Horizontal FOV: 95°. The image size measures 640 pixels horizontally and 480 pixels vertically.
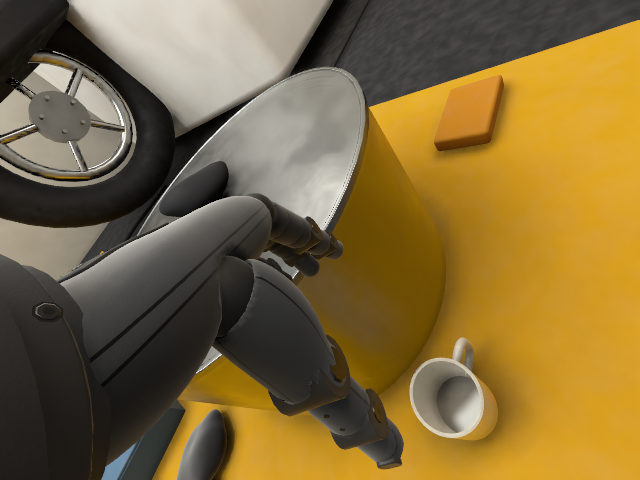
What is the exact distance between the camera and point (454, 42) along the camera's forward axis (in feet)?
3.053

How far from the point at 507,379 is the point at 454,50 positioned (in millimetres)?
944

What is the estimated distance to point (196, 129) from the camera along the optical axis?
2.615 m

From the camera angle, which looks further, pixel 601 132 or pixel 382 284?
pixel 601 132

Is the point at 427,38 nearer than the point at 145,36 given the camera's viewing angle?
Yes

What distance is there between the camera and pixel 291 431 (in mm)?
540

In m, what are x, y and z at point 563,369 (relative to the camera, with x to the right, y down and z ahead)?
(0.300, 0.160, 0.363)

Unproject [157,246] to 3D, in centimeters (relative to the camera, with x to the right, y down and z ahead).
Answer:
(-4.1, 0.2, 7.4)

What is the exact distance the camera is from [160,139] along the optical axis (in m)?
1.947

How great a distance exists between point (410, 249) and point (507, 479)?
0.289 meters

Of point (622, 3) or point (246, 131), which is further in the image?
point (622, 3)

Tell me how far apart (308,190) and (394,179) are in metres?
0.123

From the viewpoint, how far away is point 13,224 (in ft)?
7.855

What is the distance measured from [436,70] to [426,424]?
3.167ft

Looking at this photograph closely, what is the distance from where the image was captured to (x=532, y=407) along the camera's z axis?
362mm

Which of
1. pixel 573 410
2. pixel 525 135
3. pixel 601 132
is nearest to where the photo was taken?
pixel 573 410

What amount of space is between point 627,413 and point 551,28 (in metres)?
0.843

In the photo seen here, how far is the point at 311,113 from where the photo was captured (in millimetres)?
413

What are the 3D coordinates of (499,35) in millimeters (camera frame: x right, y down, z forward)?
(500, -569, 819)

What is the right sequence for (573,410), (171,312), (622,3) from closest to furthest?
1. (171,312)
2. (573,410)
3. (622,3)

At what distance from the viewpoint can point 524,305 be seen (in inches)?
16.56

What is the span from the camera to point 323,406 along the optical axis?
0.343ft

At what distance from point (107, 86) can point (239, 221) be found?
7.525ft
